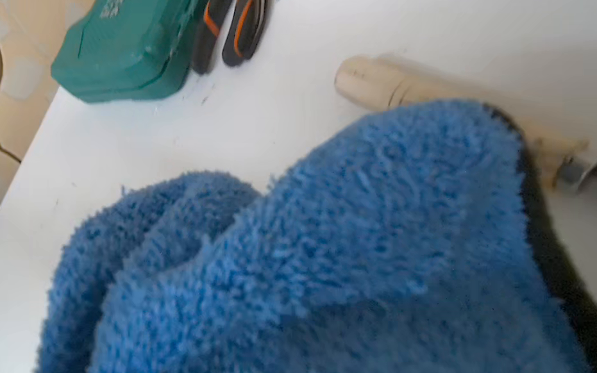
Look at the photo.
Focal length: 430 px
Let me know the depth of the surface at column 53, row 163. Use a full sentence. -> The estimated depth of the surface at column 53, row 163 from the camera is 0.47 meters.
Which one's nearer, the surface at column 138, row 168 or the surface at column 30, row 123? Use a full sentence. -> Looking at the surface at column 138, row 168 and the surface at column 30, row 123, the camera sits closer to the surface at column 138, row 168.
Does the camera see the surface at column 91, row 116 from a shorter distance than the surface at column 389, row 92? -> no
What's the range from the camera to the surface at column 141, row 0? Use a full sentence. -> Measured from the camera, the surface at column 141, row 0 is 0.40 meters away.
